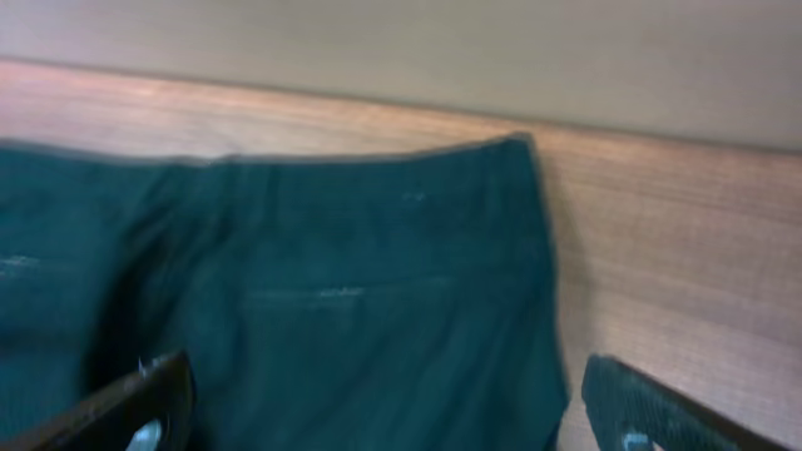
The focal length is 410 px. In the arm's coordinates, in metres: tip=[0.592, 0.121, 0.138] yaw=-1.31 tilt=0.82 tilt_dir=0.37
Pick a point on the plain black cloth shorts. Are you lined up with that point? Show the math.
Plain black cloth shorts: pixel (343, 279)
Where the gripper would land, going straight down: (425, 383)
Offset right in the picture: about -0.049 m
Offset up in the picture: about 0.060 m
Picture right, in the arm's axes = (cos(yaw), sin(yaw)) = (cos(-1.31), sin(-1.31)) = (0.258, -0.966)
Picture up, in the arm's axes = (-sin(yaw), cos(yaw)) = (0.966, 0.258)
Move = offset right * picture right + offset up * picture up = -0.049 * (0.258, -0.966) + 0.060 * (0.966, 0.258) = (0.045, 0.063) m
Goal = tip + move = (0.592, 0.121) + (0.045, 0.063) = (0.637, 0.184) m
Distance to move = sqrt(0.045^2 + 0.063^2) = 0.077 m
Lined up (within 0.02 m)? 0.077 >= 0.02, so no
